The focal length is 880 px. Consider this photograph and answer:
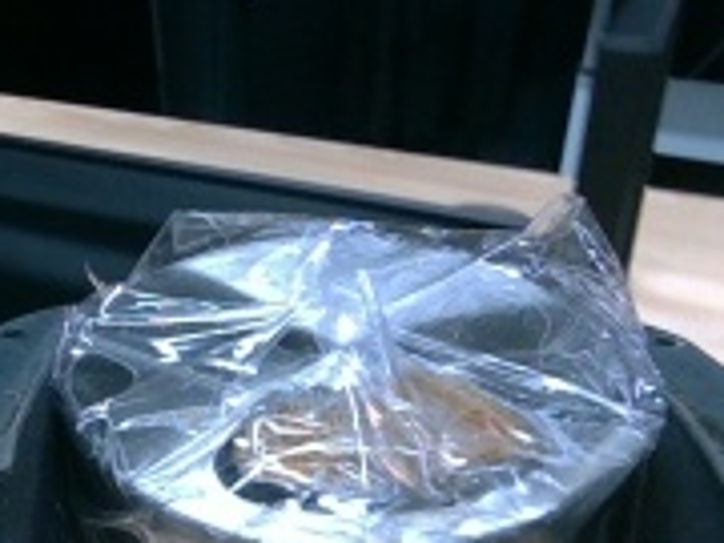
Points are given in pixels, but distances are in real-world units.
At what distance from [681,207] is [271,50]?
154.7 cm

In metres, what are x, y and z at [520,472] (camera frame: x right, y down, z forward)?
(0.013, 0.017, 0.076)

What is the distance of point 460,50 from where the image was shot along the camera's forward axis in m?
2.100

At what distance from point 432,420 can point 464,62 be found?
2.099 meters

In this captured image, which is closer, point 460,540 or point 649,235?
point 460,540

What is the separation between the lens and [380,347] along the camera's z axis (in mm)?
90

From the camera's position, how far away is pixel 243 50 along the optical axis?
180.3 cm

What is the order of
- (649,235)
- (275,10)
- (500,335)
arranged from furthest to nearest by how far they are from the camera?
(275,10), (649,235), (500,335)

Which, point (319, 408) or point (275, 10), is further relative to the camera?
point (275, 10)

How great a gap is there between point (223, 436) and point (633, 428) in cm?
3.8

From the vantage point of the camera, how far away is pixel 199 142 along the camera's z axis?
557mm

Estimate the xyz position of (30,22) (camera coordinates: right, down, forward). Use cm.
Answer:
(-59.3, -44.6, 151.6)

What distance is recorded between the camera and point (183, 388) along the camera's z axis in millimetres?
83

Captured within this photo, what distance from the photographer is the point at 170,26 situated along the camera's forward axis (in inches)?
67.57

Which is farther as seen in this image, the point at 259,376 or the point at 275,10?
the point at 275,10

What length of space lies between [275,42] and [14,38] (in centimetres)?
61.1

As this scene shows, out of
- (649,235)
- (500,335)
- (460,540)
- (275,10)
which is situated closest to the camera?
(460,540)

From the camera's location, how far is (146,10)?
1615 mm

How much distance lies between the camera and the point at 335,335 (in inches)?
3.60

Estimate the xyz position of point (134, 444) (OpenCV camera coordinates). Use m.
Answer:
(-0.020, 0.015, 0.076)

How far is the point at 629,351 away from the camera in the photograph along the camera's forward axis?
92mm
